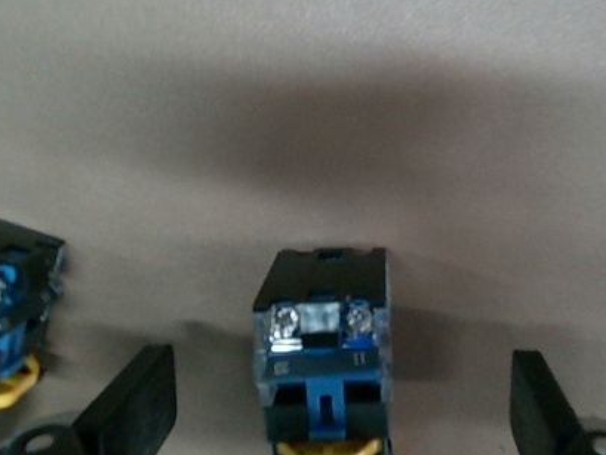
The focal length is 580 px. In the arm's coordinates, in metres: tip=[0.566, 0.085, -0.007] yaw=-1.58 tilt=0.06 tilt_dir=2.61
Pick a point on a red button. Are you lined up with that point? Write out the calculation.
Red button: pixel (325, 349)
Spot straight below the gripper: (348, 363)
Error right in the image ≈ -0.001 m
Error up in the image ≈ 0.023 m
Image right, in the arm's axes = (cos(yaw), sin(yaw)) = (cos(-1.58), sin(-1.58)) = (-0.009, -1.000)
Image up, in the arm's axes = (-sin(yaw), cos(yaw)) = (1.000, -0.009)
Move = error right × image right + error up × image up = -0.001 × (-0.009, -1.000) + 0.023 × (1.000, -0.009) = (0.023, 0.001) m
Goal = tip + move = (0.566, 0.085) + (0.023, 0.001) = (0.589, 0.086) m
Distance to move = √(0.023² + 0.001²) = 0.023 m
Lined up (within 0.02 m)? 0.023 ≥ 0.02, so no
